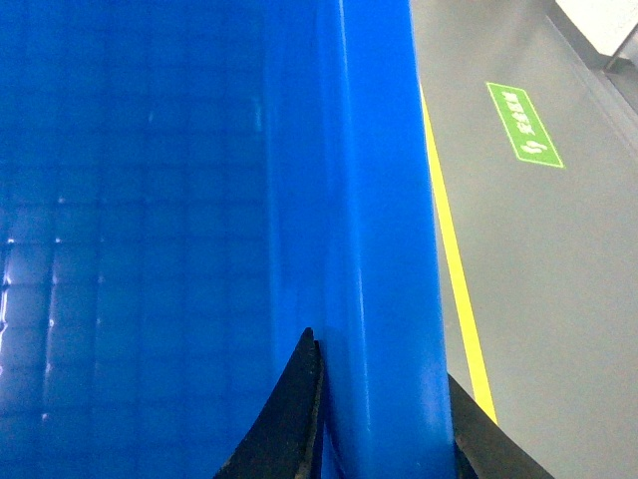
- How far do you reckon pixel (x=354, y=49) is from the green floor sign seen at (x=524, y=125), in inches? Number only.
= 88
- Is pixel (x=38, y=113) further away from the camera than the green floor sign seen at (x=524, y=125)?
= No
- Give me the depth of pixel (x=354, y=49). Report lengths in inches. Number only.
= 3
